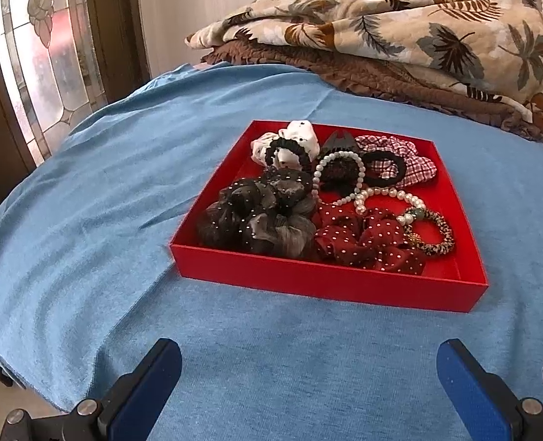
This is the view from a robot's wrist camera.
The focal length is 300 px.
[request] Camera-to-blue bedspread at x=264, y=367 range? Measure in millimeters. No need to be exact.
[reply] 176 mm.
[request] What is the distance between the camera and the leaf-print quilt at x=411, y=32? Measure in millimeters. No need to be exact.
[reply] 463 mm.
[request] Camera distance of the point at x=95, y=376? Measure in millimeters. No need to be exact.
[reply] 168 mm.
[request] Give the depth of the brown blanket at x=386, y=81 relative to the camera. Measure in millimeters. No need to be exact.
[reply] 551 mm.
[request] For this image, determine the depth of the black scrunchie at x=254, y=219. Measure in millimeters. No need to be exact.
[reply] 218 mm.
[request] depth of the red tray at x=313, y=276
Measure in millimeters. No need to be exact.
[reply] 200 mm.
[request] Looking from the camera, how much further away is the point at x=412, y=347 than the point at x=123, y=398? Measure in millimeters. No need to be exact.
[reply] 109 mm.
